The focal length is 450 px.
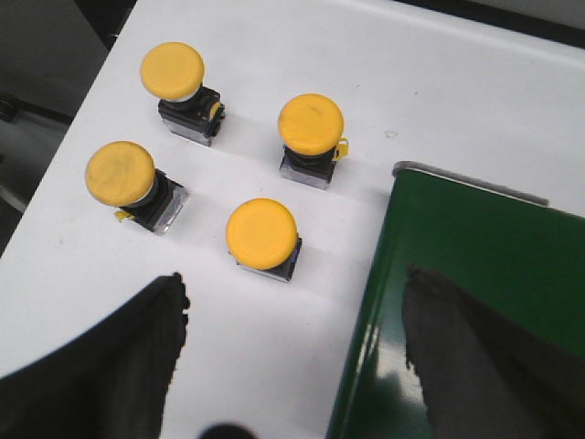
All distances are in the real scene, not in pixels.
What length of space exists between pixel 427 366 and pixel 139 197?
19.0 cm

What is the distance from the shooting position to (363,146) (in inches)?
12.96

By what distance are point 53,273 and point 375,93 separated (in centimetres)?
26.3

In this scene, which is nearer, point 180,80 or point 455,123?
point 180,80

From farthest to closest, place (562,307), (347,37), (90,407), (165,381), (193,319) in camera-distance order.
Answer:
(347,37) > (193,319) > (562,307) > (165,381) > (90,407)

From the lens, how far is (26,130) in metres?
1.171

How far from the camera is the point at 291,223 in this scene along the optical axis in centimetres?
23.8

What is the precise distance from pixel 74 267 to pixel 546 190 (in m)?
0.330

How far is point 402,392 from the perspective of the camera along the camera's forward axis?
0.713 ft

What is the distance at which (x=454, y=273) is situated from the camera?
23.4 cm

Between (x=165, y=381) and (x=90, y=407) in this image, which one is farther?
(x=165, y=381)

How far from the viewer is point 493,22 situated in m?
0.362

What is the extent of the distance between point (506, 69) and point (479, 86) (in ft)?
0.090

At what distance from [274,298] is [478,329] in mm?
225

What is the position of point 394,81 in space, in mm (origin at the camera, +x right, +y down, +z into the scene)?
(78, -90, 345)

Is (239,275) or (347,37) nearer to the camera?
(239,275)

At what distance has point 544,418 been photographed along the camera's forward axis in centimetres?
6.4

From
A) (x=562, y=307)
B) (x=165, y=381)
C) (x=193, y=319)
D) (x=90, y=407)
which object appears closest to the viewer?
(x=90, y=407)

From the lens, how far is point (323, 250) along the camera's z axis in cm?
30.6

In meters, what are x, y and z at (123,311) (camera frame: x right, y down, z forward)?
(-0.035, 0.023, 0.093)

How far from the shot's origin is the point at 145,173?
0.816ft

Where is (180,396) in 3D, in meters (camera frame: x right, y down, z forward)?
(-0.071, 0.123, 0.283)

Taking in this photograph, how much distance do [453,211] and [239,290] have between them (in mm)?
147
